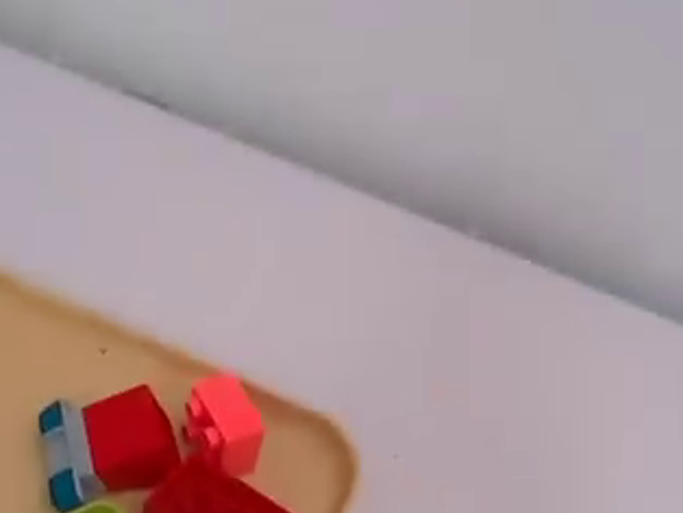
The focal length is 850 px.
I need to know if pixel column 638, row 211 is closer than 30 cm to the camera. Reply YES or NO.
NO

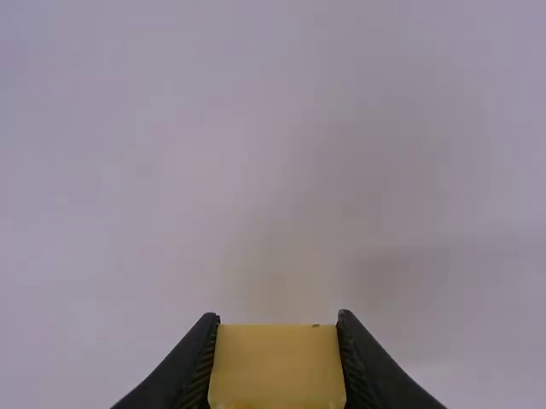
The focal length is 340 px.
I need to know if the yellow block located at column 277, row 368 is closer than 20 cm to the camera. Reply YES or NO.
YES

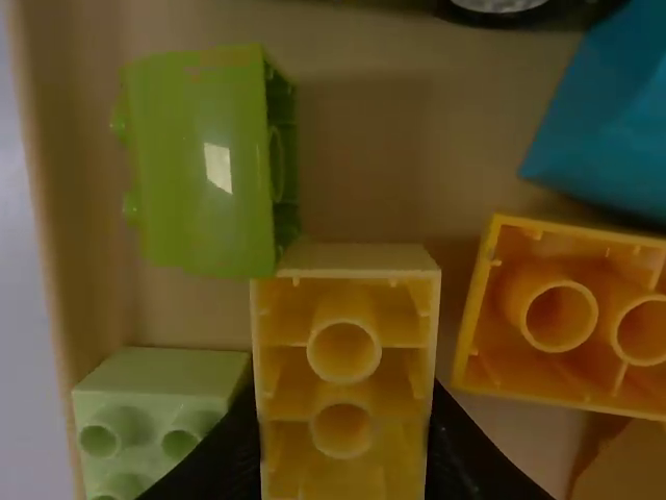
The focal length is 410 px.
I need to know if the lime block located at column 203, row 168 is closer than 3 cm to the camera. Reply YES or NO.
NO

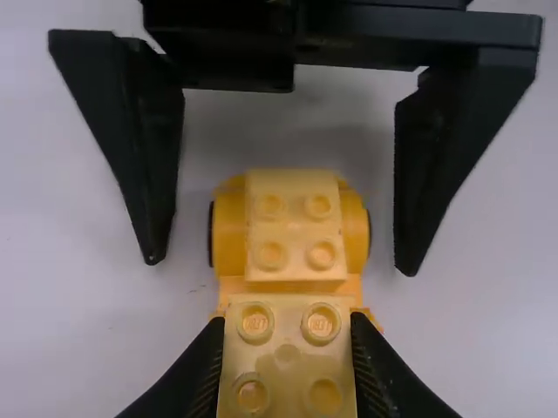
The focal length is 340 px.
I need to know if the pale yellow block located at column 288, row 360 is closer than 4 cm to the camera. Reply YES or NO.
NO

